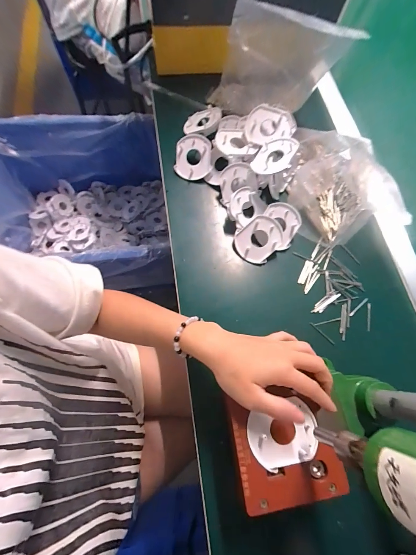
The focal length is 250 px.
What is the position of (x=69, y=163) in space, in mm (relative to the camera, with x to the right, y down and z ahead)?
(-404, -332, 742)

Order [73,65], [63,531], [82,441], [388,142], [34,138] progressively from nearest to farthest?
[63,531] < [82,441] < [34,138] < [73,65] < [388,142]

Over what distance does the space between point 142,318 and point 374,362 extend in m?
0.310

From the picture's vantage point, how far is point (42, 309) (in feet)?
0.879

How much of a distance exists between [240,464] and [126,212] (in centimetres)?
77.1

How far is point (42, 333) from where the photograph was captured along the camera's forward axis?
266mm

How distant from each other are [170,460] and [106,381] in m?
0.231

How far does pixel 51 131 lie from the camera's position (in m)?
0.680

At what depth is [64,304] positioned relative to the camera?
29.4 cm

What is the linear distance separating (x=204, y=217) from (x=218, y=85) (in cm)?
26.7

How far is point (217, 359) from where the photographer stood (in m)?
0.248

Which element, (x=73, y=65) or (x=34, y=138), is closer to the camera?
(x=34, y=138)

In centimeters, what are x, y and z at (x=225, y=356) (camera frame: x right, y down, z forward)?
(1.7, 7.7, 24.7)

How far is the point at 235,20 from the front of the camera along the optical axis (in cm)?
33.7

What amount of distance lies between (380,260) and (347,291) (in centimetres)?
6.6

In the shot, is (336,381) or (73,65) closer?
(336,381)

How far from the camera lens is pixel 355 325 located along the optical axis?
36.5 centimetres

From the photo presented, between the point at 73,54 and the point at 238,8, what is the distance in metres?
0.988

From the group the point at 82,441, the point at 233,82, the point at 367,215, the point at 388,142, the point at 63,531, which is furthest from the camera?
the point at 388,142

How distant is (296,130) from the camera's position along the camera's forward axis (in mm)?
452

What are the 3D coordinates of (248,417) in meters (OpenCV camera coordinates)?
(0.041, 0.140, 0.254)

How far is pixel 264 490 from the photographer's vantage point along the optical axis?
235mm

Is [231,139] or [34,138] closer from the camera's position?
[231,139]
